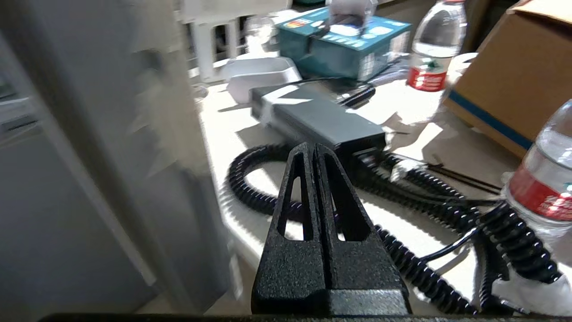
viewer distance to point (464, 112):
46.2 cm
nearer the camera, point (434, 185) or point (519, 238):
point (519, 238)
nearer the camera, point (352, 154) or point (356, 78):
point (352, 154)
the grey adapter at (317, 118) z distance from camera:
40.8 cm
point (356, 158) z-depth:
37.3 cm
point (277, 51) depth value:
70.1 cm
